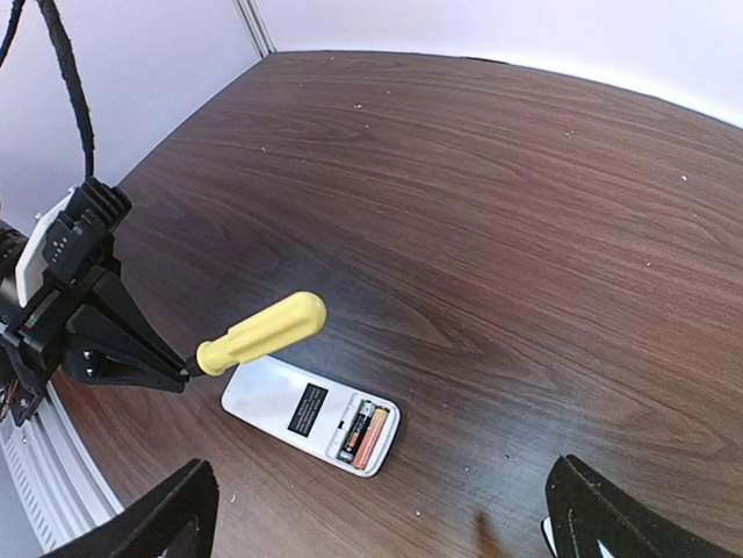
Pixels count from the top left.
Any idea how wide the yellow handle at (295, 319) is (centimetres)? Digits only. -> 1.9
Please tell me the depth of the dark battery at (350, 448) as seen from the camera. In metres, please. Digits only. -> 0.241
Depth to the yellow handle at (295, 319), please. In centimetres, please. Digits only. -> 16.5
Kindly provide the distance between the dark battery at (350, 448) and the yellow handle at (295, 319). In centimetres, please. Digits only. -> 12.2
